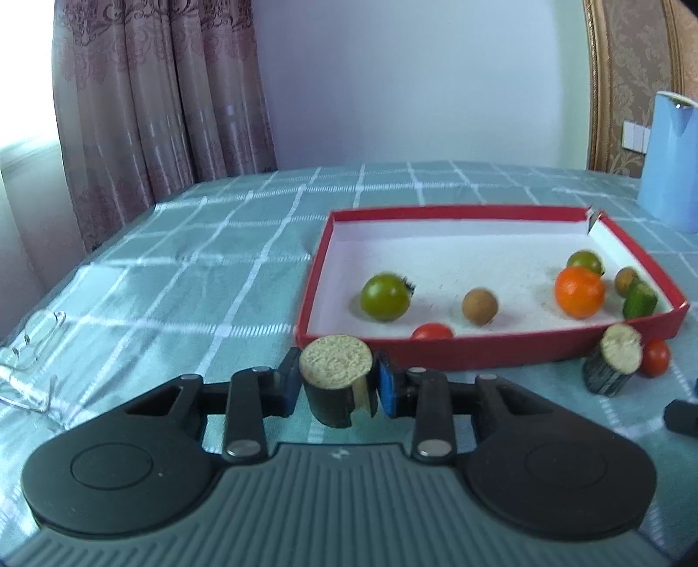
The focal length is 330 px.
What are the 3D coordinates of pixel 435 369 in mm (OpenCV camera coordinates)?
(56, 55, 181)

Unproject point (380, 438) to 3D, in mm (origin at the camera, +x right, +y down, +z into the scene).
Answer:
(21, 84, 153)

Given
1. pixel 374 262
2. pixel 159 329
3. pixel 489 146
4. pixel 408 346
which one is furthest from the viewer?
pixel 489 146

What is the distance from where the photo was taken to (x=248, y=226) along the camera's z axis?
410mm

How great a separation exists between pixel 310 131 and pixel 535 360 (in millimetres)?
1222

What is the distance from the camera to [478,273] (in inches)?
10.55

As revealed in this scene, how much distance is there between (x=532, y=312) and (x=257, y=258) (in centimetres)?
26.6

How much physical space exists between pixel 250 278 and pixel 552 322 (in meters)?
0.265

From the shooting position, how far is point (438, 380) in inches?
3.66

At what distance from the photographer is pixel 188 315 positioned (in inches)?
10.23

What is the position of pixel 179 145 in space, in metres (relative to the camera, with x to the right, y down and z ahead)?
(-0.481, -0.394, 0.836)

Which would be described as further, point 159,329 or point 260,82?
point 260,82

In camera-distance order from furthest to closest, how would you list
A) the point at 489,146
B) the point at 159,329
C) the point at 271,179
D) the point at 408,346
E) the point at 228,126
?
the point at 228,126, the point at 489,146, the point at 271,179, the point at 159,329, the point at 408,346

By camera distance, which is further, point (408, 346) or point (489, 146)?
point (489, 146)

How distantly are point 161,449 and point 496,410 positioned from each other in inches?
3.12

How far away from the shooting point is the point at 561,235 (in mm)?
309

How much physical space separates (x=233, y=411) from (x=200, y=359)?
0.161m

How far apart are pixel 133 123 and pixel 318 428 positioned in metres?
0.902

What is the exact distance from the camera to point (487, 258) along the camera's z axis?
0.940ft

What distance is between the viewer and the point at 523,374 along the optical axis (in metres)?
0.175

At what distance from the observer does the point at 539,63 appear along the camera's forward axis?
75.0 centimetres

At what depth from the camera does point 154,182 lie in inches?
30.88
